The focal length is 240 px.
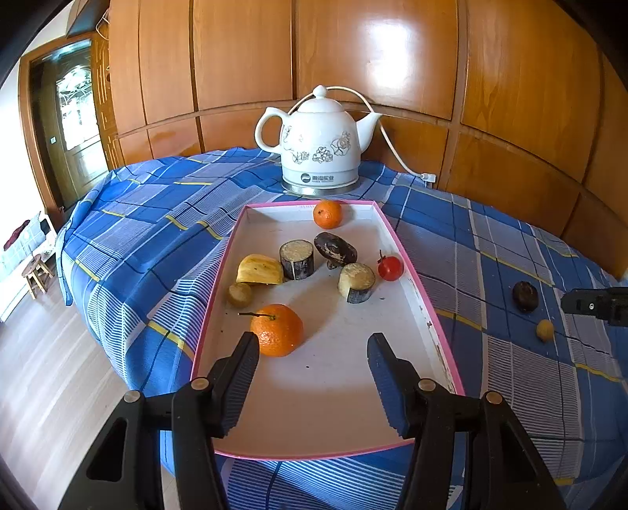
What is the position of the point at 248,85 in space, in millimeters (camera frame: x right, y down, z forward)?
(-174, -513, 494)

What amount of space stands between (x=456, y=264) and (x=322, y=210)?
0.622 ft

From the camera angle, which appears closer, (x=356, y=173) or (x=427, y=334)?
(x=427, y=334)

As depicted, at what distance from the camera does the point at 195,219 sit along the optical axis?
0.354 m

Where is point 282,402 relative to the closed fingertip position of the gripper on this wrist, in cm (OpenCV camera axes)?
(-2.1, 5.9, 2.6)

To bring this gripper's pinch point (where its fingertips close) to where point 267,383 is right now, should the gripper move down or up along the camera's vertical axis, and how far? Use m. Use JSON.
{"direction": "down", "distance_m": 0.048}

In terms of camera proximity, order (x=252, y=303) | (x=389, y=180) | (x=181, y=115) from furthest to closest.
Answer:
(x=181, y=115), (x=389, y=180), (x=252, y=303)

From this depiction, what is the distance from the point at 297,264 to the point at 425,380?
0.175m

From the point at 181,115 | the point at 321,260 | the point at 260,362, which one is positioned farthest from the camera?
the point at 181,115

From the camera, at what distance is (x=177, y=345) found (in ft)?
0.619

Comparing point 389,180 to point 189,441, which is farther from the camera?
point 389,180

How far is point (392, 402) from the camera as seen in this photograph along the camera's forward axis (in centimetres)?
7.5

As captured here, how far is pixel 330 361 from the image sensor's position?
0.182 metres

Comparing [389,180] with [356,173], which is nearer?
[356,173]

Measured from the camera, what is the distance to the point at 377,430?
0.138 meters

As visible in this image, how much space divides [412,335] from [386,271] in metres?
0.071

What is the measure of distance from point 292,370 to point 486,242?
357 mm

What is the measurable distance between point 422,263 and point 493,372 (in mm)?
155

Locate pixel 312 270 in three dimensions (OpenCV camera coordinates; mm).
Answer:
(1, -3, 251)

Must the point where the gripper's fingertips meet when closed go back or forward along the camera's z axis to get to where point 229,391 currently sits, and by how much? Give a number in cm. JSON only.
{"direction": "back", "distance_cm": 5.7}

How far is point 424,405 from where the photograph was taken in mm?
67

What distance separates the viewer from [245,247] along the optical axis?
285 mm

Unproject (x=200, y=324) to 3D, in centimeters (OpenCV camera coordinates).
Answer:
(-9.8, 4.4, 19.2)

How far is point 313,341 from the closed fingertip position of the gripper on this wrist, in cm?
6.9

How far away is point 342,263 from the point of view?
9.47 inches

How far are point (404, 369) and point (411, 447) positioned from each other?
0.331 ft

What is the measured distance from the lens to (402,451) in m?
0.125
